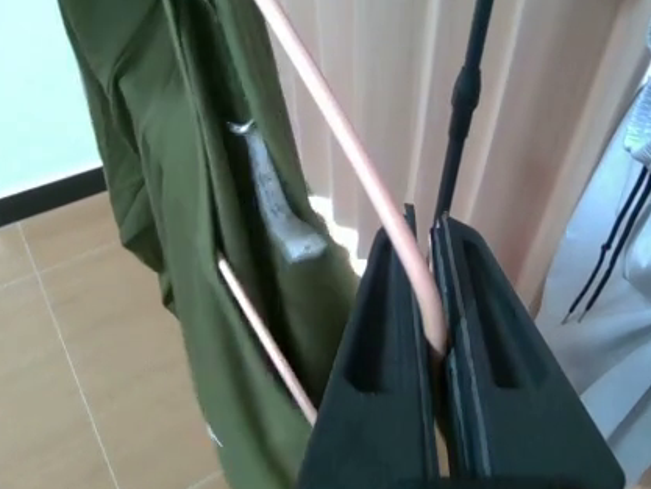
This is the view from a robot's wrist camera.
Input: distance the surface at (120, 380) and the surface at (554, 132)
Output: The distance separating the surface at (120, 380) and the surface at (554, 132) is roughly 1116 mm.
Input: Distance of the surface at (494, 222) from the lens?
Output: Measured from the camera, the surface at (494, 222) is 926 mm away.
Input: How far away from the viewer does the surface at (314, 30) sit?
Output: The depth at the surface at (314, 30) is 1073 mm.
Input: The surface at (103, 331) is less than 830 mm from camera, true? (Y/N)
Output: N
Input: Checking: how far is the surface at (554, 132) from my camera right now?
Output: From the viewpoint of this photo, the surface at (554, 132) is 776 mm away.
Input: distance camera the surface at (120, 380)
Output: Seen from the camera, the surface at (120, 380) lies at a depth of 1278 mm.
